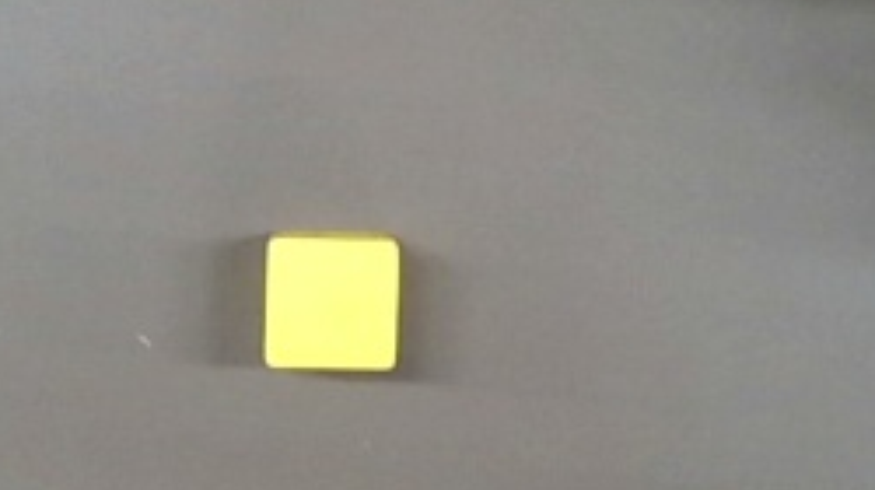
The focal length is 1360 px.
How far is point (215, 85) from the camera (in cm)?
55.4
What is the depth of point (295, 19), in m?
0.551
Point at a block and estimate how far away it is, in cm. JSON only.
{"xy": [334, 285], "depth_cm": 51.2}
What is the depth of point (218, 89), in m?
0.554
